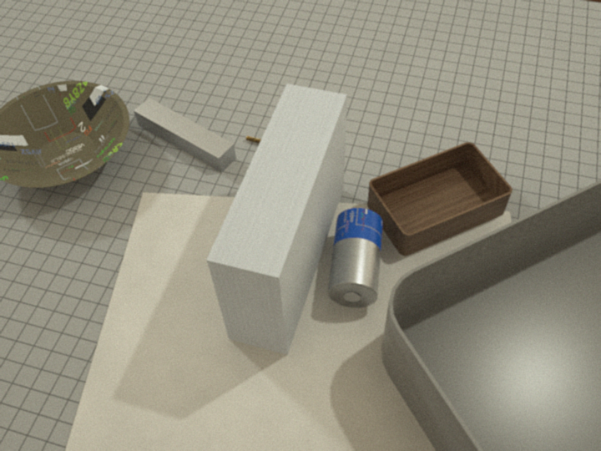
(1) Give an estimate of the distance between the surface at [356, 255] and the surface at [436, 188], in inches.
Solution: 4.3 inches.
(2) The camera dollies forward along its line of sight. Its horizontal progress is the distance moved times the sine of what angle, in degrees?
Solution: 36°.
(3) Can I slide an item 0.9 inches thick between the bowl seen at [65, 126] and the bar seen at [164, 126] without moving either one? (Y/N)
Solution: N.
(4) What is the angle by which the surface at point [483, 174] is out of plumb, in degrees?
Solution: 0°.
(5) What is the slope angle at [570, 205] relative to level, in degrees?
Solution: 90°.
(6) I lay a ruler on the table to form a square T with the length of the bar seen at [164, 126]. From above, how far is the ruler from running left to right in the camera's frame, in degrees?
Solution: 51°.
